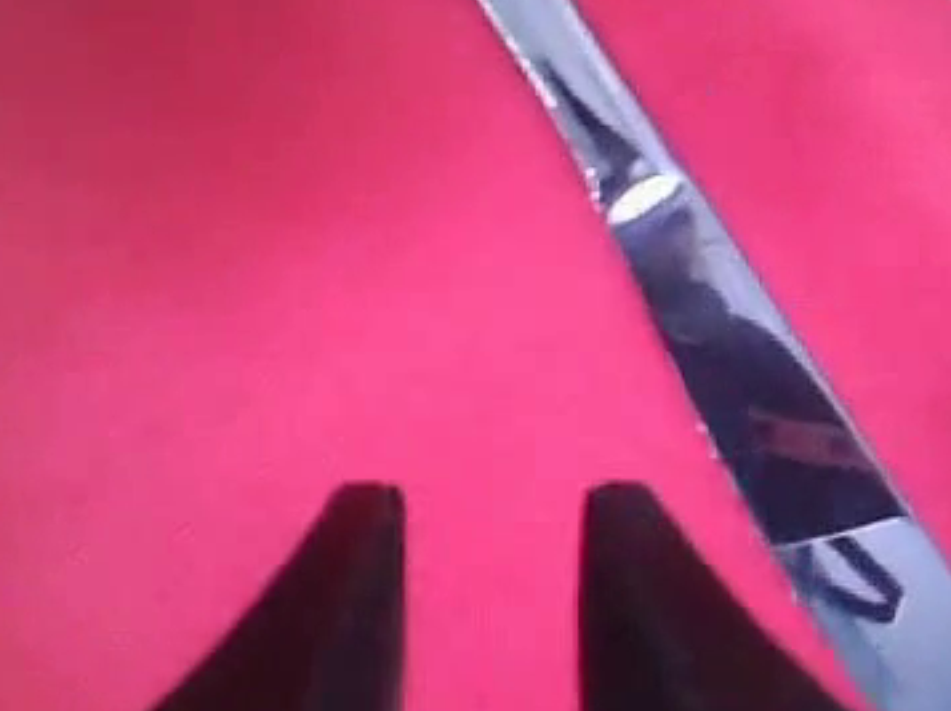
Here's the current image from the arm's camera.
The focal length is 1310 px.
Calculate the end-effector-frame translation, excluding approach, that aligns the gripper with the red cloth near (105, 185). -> Left by 47 millimetres, up by 21 millimetres
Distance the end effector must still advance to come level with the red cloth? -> 50 millimetres
